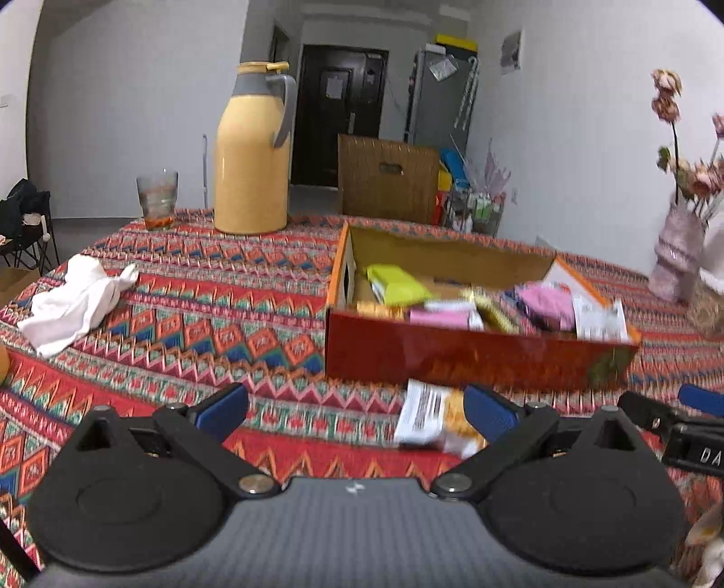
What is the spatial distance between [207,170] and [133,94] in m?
1.088

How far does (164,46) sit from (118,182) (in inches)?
51.88

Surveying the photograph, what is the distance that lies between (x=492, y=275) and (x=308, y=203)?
3.460 m

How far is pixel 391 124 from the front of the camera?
419.2cm

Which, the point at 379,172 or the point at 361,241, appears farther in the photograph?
the point at 379,172

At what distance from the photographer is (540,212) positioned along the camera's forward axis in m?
1.496

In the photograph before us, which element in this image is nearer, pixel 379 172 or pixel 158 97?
pixel 379 172

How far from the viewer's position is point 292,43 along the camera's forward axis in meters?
3.193

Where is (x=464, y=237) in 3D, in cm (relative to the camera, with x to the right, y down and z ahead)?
(22.3, -13.5, 67.1)

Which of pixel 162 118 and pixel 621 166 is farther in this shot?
pixel 162 118

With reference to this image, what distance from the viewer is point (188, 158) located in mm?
2384

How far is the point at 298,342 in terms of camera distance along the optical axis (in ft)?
1.039

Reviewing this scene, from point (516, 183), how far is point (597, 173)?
775 mm

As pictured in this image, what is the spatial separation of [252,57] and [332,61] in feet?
6.550

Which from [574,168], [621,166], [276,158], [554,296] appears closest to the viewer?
[554,296]

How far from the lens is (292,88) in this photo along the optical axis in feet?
1.459

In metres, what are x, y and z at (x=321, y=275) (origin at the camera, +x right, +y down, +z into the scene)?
(-0.048, -0.036, 0.448)

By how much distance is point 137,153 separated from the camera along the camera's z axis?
2315 mm

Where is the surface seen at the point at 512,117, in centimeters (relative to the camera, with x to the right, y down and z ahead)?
(100.8, -120.3, 179.5)

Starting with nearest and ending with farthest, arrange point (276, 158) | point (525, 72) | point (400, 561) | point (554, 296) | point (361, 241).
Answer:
point (400, 561) < point (554, 296) < point (361, 241) < point (276, 158) < point (525, 72)

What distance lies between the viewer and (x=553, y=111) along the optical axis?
1298 millimetres

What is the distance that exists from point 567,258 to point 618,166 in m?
0.652

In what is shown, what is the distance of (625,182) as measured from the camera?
0.864 meters
